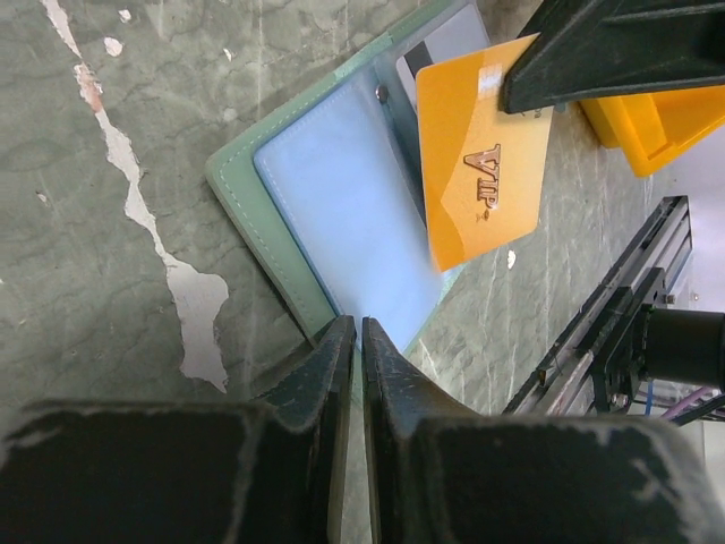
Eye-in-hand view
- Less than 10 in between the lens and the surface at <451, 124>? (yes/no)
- yes
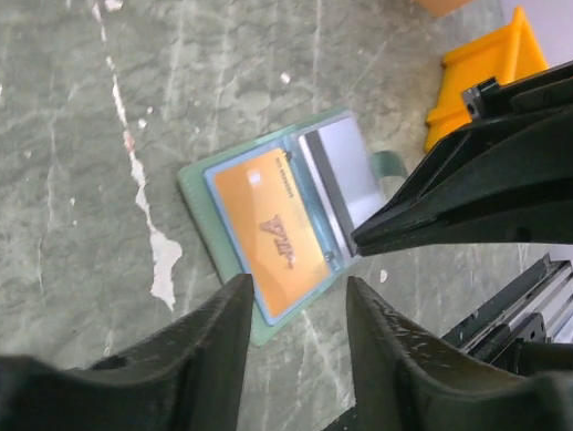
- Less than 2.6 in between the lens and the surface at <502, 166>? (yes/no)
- no
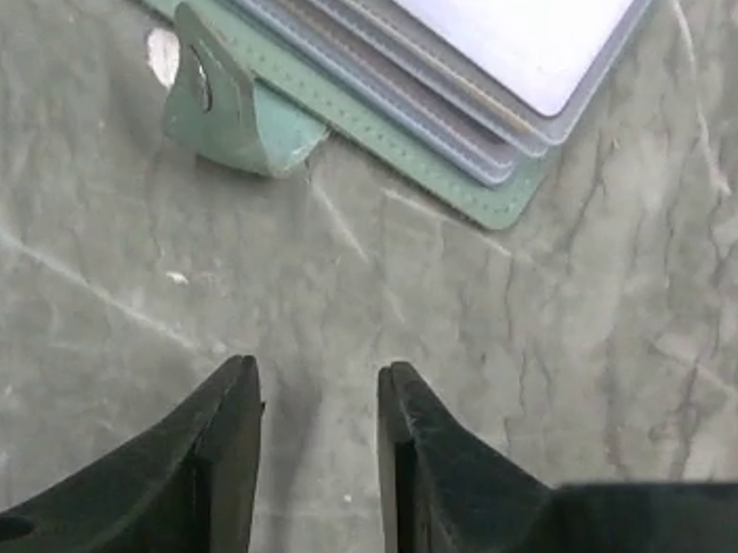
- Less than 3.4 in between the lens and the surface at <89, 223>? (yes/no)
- no
